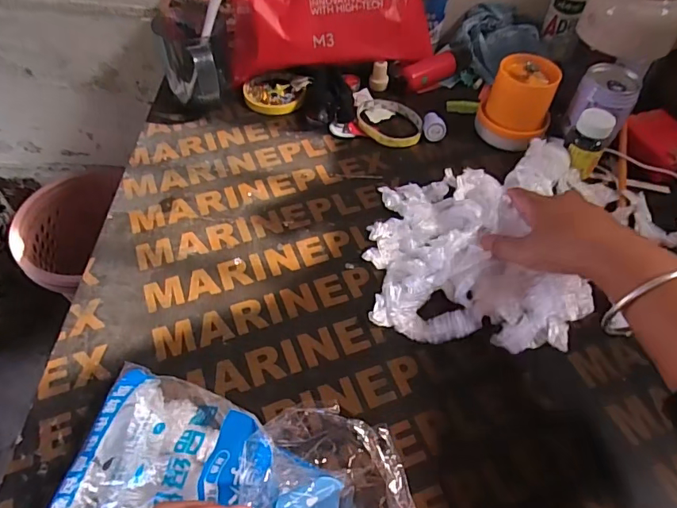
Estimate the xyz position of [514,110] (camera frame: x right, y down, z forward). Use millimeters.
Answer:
(207, -168, 562)

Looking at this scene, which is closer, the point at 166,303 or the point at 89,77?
the point at 166,303

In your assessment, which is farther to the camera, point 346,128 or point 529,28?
point 529,28

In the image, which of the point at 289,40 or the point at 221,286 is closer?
the point at 221,286

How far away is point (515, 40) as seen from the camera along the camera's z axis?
2.277 feet

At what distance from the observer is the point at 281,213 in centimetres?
51.1

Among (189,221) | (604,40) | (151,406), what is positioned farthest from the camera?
(604,40)

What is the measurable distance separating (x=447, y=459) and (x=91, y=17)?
78.2 cm

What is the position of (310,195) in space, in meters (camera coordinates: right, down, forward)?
(-0.031, -0.065, 0.531)

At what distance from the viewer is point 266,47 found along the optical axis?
1.962 ft

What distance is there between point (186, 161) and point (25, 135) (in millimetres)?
555

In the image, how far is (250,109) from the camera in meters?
0.619

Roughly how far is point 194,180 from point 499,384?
0.380 metres

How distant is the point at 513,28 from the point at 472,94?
12.9 cm

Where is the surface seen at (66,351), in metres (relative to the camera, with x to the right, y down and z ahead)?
(-0.232, 0.083, 0.407)

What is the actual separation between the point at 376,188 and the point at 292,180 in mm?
96

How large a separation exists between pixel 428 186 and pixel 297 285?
0.194 m

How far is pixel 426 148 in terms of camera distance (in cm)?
58.4

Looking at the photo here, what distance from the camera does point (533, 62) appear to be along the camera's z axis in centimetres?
55.5

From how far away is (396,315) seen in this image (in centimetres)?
42.4

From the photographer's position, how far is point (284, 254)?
1.570ft

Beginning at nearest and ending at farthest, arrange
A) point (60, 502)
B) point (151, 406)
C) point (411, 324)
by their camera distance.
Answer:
point (60, 502)
point (151, 406)
point (411, 324)

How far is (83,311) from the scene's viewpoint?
432 mm
